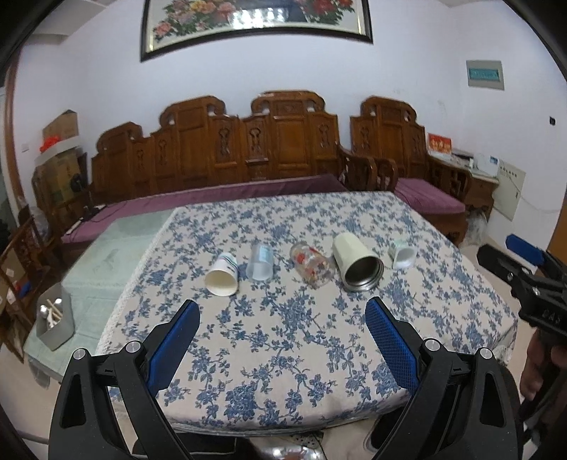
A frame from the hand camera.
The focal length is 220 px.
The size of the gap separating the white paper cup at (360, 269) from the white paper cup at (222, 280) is 8 inches.
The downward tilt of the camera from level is 30 degrees.
